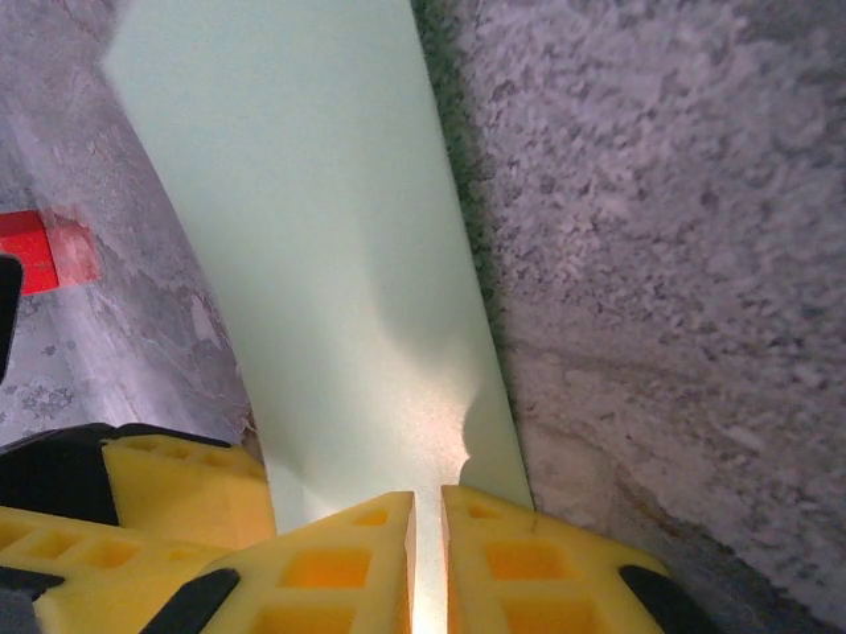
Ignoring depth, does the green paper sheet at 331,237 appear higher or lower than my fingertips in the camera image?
The green paper sheet at 331,237 is higher in the camera image.
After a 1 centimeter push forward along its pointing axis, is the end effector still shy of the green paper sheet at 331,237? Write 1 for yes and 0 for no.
1
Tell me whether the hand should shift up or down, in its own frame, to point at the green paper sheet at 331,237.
The gripper should go up.
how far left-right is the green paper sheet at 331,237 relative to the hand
My estimate is 1.8 centimeters to the left.
